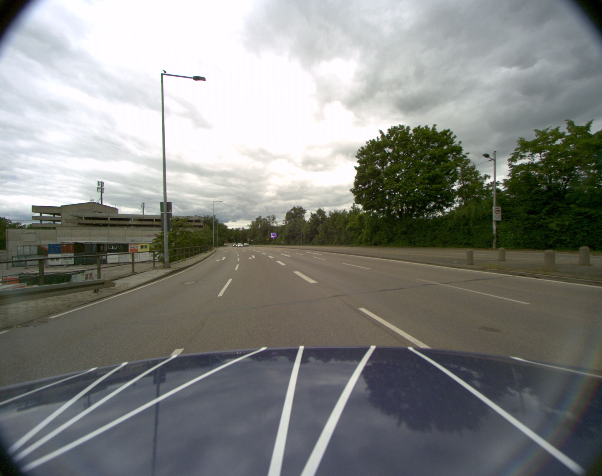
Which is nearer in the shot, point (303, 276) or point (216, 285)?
point (216, 285)

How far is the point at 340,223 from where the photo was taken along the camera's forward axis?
1617 inches

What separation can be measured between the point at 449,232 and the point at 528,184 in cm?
710

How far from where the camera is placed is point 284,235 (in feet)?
246

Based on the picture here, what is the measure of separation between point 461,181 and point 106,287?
28.4 meters

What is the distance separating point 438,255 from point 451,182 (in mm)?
11155

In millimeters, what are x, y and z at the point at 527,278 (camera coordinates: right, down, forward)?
(7658, 1280, 7184)

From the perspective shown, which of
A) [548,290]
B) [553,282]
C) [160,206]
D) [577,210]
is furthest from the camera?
[577,210]

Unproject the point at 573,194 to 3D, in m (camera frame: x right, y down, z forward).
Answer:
(19.26, -3.24, 15.03)

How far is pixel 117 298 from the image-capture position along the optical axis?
690 centimetres

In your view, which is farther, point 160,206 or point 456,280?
point 160,206

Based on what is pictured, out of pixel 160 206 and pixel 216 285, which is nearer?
pixel 216 285

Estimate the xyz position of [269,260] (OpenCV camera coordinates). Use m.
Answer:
(-2.71, 1.70, 17.75)

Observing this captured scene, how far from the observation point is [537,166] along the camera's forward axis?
1643 centimetres

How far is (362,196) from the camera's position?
91.5 ft

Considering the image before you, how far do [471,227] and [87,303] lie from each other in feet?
88.5

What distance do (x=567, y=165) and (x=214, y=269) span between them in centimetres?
2503

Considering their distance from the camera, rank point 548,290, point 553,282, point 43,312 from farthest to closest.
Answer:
point 553,282 > point 548,290 > point 43,312

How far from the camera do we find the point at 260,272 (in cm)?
1144

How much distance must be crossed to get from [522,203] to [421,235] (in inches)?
364

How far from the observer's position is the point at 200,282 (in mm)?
9296

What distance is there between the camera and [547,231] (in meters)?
15.5

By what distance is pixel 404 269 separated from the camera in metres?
10.4
